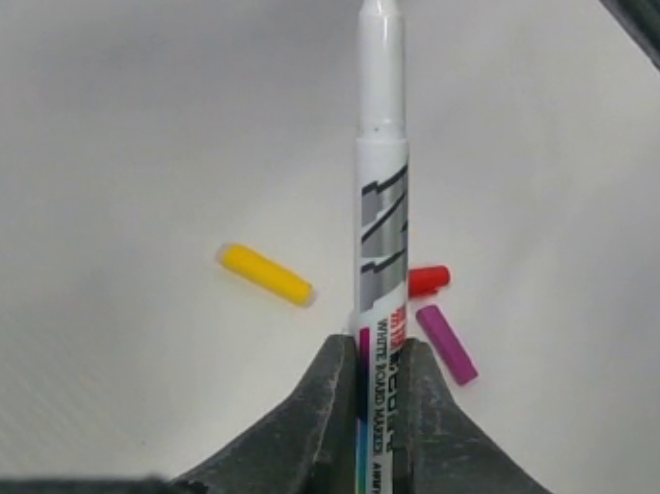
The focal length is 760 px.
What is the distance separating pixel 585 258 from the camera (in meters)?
0.43

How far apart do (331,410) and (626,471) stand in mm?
318

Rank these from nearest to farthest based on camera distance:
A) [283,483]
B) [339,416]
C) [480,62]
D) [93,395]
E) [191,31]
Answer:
1. [283,483]
2. [339,416]
3. [93,395]
4. [191,31]
5. [480,62]

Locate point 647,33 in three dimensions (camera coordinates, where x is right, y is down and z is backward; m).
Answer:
(0.052, -0.035, -0.118)

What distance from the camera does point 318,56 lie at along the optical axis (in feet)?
1.40

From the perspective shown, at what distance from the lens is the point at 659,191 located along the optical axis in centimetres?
47.6

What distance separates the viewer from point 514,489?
76 mm

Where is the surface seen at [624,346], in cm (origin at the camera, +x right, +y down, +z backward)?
(16.5, 5.6, -40.5)

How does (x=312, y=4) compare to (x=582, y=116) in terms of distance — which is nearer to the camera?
(x=312, y=4)

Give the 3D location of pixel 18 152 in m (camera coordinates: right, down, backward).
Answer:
(-0.132, -0.040, -0.340)

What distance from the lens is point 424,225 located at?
1.297 ft

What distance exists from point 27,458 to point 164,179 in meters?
0.14

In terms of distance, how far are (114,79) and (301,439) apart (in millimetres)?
314

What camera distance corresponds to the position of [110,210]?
13.43 inches

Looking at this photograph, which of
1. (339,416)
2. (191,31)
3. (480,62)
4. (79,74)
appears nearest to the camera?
(339,416)

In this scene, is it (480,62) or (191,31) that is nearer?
(191,31)

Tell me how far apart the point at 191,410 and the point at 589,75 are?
0.36m

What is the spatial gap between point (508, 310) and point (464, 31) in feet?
0.64

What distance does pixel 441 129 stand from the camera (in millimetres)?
433

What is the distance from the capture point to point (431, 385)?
0.11 metres

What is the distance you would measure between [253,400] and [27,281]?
4.01 inches

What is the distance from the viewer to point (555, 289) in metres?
0.41

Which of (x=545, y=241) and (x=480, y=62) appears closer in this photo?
(x=545, y=241)
